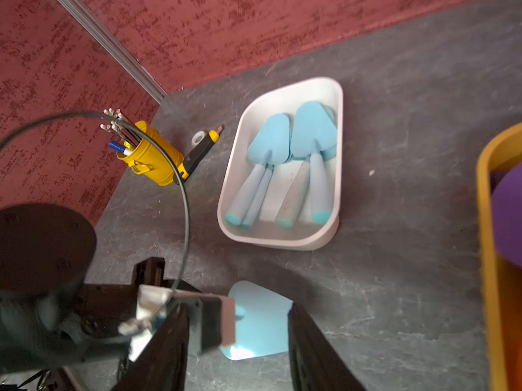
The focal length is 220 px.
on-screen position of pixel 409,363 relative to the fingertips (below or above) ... Below
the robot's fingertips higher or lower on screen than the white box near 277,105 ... Lower
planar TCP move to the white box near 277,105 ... Right by 71 mm, up by 41 mm
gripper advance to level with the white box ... 352 mm
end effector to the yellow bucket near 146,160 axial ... 377 mm
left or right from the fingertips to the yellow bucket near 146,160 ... Left
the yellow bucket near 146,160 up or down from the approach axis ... Down
